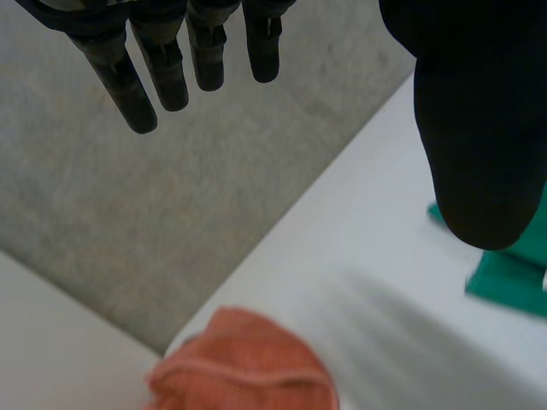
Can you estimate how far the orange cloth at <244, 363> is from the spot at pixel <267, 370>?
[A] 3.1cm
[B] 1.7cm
[A] 3.1cm
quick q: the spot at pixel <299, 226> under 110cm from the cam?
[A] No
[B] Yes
[B] Yes
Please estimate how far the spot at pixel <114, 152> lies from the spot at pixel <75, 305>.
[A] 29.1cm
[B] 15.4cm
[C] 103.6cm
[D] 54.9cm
[A] 29.1cm
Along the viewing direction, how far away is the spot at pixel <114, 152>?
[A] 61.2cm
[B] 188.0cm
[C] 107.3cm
[A] 61.2cm
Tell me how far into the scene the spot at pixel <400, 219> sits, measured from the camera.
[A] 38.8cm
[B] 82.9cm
[A] 38.8cm
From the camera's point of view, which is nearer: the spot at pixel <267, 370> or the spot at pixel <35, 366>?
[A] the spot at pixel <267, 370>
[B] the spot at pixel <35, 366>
[A] the spot at pixel <267, 370>
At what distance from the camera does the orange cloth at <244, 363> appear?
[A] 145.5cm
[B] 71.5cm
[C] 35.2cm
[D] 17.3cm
[C] 35.2cm
